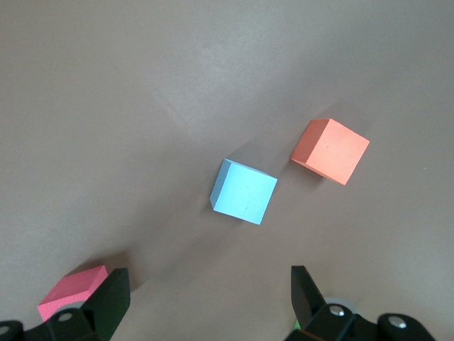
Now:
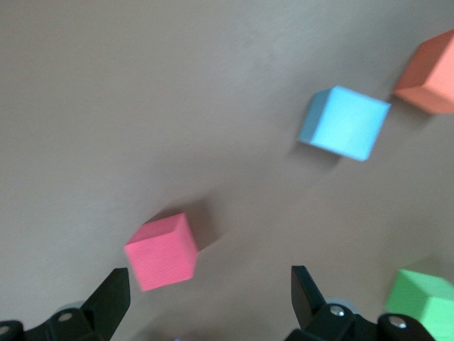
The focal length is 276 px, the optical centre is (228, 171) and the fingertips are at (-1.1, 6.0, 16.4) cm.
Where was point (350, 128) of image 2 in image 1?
[246, 198]
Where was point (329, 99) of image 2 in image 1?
[229, 172]
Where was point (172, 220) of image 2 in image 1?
[91, 274]
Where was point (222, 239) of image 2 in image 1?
[144, 285]
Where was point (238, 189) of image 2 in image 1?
[157, 242]
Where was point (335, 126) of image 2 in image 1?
[233, 196]
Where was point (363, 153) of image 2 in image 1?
[257, 218]
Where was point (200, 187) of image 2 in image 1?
[120, 241]
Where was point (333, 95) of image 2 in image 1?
[231, 170]
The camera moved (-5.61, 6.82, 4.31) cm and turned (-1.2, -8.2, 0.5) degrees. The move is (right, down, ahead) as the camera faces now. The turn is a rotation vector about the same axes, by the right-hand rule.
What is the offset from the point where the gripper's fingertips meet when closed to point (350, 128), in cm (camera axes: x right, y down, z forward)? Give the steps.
Same point in image 1: (246, 198)
Lens distortion: small
With the camera's turn undone = (246, 198) rotated by (1.2, 8.2, -0.5) degrees = (286, 192)
Shift in x = 286 - 350 = -64 px
Pixels from centre = 286 - 228 = 58 px
Depth = (focal length * move right - pixels from centre * move ahead) / shift = (276 * (-5.61) - 58 * 4.31) / (-64) = (-1548.36 - 249.98) / (-64) = -1798.34 / (-64) = 28.1 cm
Right of the camera ~ 12.6 cm
Down from the camera ~ -4.5 cm
From the fingertips = (right, down, depth) - fingertips = (12.6, -4.5, 28.1) - (-1.1, 6.0, 16.4) = (13.7, -10.5, 11.7) cm
If I closed now, would that point be between the fingertips? no
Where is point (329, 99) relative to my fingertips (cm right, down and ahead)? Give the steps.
Same point in image 1: (229, 172)
Lens distortion: small
With the camera's turn undone = (229, 172) rotated by (1.2, 8.2, -0.5) degrees = (269, 166)
Shift in y = 166 - 99 = 67 px
Pixels from centre = 166 - 171 = -5 px
Depth = (focal length * move down - pixels from centre * move ahead) / shift = (276 * 6.82 - (-5) * 4.31) / 67 = (1882.32 - (-21.55)) / 67 = 1903.87 / 67 = 28.4 cm
Right of the camera = (x - centre x) * depth / focal length = (329 - 228) * 28.4 / 276 = 10.4 cm
Down from the camera = (y - centre y) * depth / focal length = (99 - 171) * 28.4 / 276 = -7.4 cm
From the fingertips = (right, down, depth) - fingertips = (10.4, -7.4, 28.4) - (-1.1, 6.0, 16.4) = (11.5, -13.4, 12.0) cm
If I closed now, would that point be between the fingertips? no
